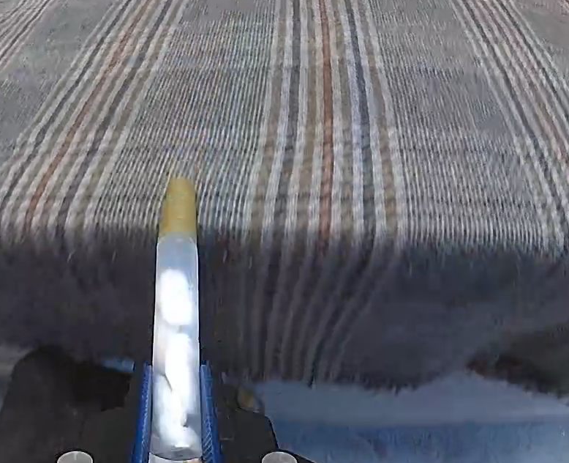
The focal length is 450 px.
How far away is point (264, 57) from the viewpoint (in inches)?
8.50

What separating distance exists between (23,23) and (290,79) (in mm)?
228

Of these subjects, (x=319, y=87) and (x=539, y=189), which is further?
(x=319, y=87)

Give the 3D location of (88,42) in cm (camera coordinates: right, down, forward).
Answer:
(-11.4, -12.0, 24.2)

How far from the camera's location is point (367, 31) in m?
0.231

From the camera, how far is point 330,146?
0.176 metres

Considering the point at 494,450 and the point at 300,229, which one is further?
the point at 494,450

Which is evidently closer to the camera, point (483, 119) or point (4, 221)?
point (4, 221)

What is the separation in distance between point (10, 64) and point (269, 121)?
186mm

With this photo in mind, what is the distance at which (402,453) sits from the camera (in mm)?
456

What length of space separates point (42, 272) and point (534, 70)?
0.920 feet

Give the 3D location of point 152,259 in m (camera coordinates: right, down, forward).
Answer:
(-0.052, 0.011, 0.173)

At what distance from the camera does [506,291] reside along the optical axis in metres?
0.181

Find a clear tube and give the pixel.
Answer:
(178, 314)

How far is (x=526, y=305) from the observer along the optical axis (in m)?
0.191

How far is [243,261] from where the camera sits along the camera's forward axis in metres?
0.171

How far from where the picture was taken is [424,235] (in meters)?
0.157

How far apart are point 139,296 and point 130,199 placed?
5.7cm
